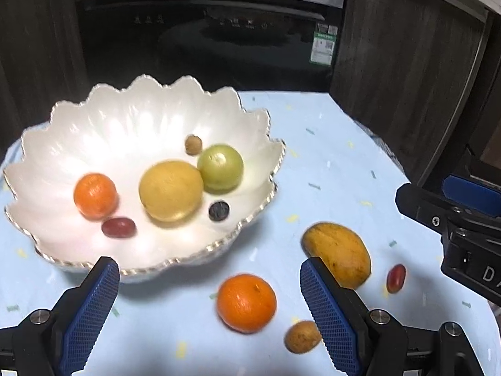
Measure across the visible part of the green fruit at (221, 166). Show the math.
Actual size ≈ 5.0 cm
Edge pixels: (214, 144), (229, 192)
Apparent size = sqrt((229 - 214)^2 + (192 - 144)^2) = 50 px
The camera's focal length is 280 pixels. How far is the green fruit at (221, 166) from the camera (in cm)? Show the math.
Distance = focal length * actual size / apparent size = 280 * 5.0 / 50 = 28.0 cm
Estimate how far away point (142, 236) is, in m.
0.26
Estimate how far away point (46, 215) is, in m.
0.24
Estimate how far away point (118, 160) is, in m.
0.33
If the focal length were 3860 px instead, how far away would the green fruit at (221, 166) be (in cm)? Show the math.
Distance = focal length * actual size / apparent size = 3860 * 5.0 / 50 = 386.0 cm
